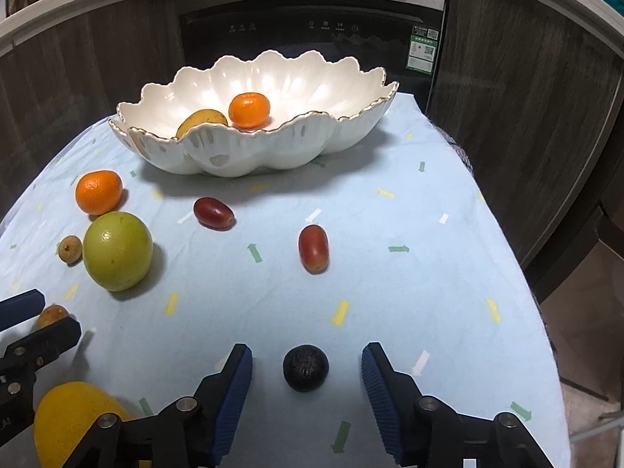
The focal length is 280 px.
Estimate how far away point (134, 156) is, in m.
0.263
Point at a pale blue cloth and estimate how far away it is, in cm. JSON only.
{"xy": [453, 298], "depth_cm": 14.9}
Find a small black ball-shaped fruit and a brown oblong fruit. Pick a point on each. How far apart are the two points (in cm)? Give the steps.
Small black ball-shaped fruit: at (306, 366), depth ≈ 12.2 cm
Brown oblong fruit: at (313, 238), depth ≈ 16.2 cm
Difference in the image plane ≈ 6.2 cm
Depth difference = 16.2 - 12.2 = 4.0 cm
Distance = √(difference in the image plane² + depth difference²) = √(6.2² + 4.0²) = 7.4 cm
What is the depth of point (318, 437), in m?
0.110
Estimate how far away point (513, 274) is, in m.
0.155
